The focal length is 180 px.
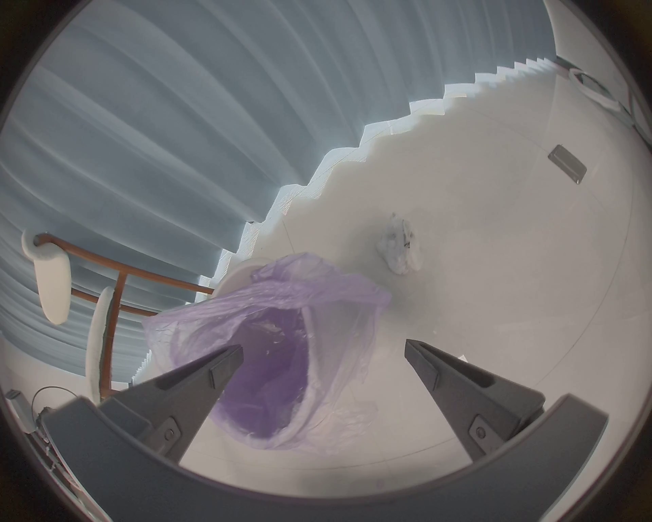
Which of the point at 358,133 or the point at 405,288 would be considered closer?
the point at 405,288

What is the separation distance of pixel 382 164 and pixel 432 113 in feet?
0.960

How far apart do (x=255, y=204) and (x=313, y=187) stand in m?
0.205

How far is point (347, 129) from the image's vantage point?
0.469 metres

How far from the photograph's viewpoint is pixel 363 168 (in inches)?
19.25

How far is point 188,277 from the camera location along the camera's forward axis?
702 millimetres

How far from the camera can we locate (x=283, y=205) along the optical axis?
2.059 ft

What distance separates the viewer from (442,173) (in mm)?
357

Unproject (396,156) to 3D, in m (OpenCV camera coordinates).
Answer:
(0.204, -0.302, 0.441)

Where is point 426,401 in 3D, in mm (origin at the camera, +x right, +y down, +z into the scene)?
(178, 249, 232)

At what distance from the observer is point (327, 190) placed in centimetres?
53.4

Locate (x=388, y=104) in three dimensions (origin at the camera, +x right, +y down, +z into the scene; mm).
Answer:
(205, -511, 433)

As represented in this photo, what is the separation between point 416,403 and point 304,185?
0.649 meters

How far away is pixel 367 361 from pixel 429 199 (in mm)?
380

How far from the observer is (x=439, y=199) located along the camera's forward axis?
34.5 cm

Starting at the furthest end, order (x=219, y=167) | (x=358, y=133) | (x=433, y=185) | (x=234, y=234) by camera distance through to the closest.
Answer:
(x=234, y=234), (x=358, y=133), (x=219, y=167), (x=433, y=185)

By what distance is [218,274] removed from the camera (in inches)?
27.85

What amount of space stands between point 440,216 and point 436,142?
25.5 centimetres

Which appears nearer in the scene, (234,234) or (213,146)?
(213,146)

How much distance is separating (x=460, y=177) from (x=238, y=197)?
622 millimetres

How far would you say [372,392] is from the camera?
0.944ft

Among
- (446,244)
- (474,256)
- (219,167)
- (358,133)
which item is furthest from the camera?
(358,133)

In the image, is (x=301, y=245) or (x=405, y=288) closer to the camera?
(x=405, y=288)
